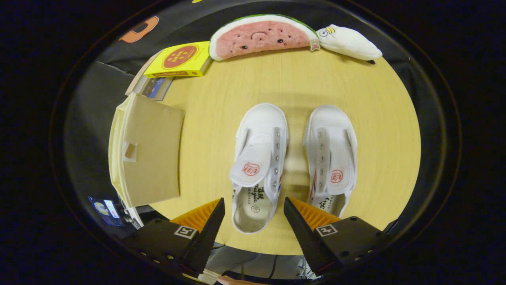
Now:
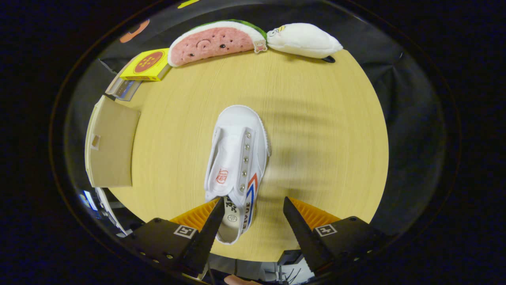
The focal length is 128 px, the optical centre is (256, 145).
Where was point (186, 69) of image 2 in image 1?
[234, 63]
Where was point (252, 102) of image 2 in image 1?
[329, 101]
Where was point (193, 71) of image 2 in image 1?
[246, 65]
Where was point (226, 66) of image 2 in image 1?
[287, 62]
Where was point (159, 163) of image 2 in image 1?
[226, 168]
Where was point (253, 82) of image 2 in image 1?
[323, 81]
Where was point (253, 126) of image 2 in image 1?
[348, 127]
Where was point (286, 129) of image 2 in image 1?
[360, 128]
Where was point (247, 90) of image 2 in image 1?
[320, 89]
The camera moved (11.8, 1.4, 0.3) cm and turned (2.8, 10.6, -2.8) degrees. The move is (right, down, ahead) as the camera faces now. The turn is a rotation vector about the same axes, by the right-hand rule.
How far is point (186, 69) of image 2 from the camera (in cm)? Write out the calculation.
In image 1: (234, 63)
Lens distortion: too large to triangulate
Estimated depth ≈ 28.1 cm
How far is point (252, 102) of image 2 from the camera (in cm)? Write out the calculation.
In image 1: (329, 101)
Lens distortion: too large to triangulate
Estimated depth ≈ 23.9 cm
